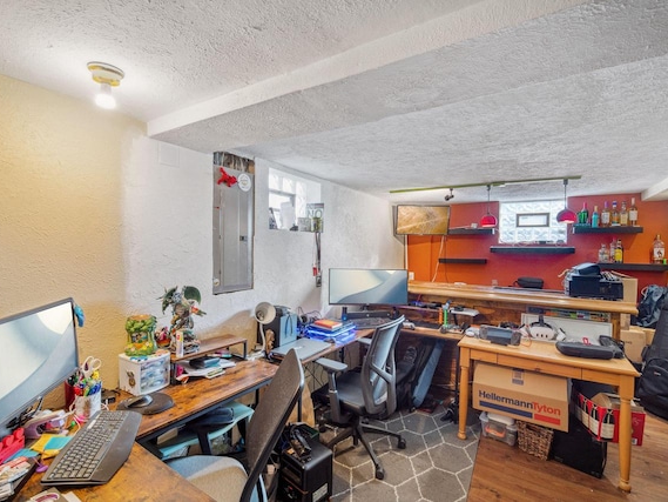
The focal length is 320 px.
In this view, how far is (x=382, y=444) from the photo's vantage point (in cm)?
248

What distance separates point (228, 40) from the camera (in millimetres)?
1100

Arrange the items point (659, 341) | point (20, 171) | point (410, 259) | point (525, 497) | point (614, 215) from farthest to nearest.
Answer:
1. point (410, 259)
2. point (614, 215)
3. point (659, 341)
4. point (525, 497)
5. point (20, 171)

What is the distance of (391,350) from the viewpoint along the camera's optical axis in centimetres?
237

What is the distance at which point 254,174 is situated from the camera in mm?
2523

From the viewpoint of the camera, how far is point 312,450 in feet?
6.07

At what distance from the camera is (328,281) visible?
11.4 ft

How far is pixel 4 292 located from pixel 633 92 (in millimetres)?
2951

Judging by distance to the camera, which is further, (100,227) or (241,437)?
(241,437)

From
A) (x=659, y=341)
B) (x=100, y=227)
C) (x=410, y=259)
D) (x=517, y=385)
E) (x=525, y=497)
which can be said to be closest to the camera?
(x=100, y=227)

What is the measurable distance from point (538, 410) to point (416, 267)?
11.7 ft

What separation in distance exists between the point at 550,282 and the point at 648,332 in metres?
1.31

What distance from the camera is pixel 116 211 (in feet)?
5.55

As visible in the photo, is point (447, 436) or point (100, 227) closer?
point (100, 227)

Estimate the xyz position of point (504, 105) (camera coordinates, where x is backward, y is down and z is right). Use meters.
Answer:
(-1.70, -0.76, 0.88)

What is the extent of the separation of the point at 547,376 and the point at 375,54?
2425 mm

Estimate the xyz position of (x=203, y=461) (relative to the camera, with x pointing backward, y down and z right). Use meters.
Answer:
(-1.39, 0.91, -0.56)

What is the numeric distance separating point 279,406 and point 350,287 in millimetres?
2340

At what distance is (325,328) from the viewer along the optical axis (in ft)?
9.14

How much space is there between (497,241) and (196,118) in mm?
4942

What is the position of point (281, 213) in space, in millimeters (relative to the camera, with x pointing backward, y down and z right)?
(-2826, -328, -466)

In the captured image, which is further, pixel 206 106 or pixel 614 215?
pixel 614 215

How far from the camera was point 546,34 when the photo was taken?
0.90 meters
